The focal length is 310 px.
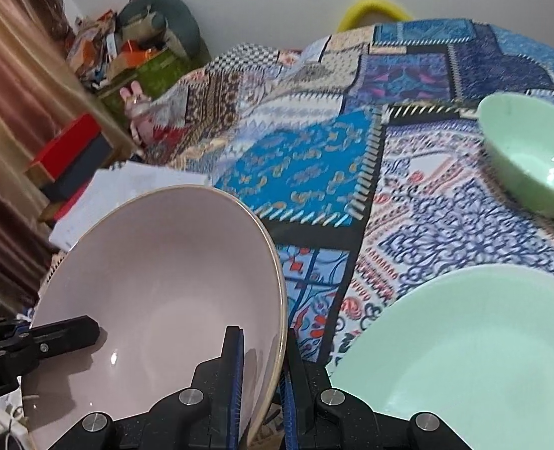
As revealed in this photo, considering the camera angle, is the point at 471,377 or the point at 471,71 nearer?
the point at 471,377

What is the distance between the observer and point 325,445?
60 mm

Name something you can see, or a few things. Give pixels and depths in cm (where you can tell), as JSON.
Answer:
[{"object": "small green bowl", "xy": [550, 161]}, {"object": "green plate", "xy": [489, 381], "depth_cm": 12.2}]

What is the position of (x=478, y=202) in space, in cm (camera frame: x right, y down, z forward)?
(15.5, -2.2, 20.3)

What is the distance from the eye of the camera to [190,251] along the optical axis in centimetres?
16.0

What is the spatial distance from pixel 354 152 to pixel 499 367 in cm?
23.9

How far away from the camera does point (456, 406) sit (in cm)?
12.2

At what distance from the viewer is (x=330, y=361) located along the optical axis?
0.576ft

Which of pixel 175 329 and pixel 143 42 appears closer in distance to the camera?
pixel 175 329

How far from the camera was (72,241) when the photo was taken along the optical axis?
2.046ft

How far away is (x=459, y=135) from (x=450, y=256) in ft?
0.48

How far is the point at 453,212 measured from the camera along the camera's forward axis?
206 millimetres

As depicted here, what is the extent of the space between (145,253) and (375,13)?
4.832 feet

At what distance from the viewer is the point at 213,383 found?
81 mm

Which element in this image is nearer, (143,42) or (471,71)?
(471,71)

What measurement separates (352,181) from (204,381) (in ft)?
0.77

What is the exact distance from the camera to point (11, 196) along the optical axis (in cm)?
108.3

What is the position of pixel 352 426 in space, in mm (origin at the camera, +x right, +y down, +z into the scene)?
(19, 48, 63)
